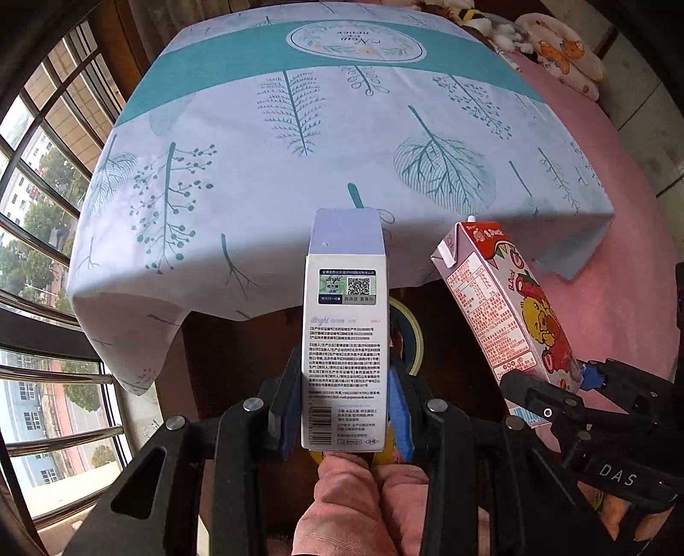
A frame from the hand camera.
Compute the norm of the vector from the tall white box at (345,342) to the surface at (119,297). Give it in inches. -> around 7.2in
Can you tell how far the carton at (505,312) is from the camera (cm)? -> around 13.3cm
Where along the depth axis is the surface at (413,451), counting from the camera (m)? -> around 0.062m
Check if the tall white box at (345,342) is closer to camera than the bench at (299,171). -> yes
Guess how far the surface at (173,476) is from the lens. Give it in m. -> around 0.042m
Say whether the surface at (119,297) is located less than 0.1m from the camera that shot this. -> no
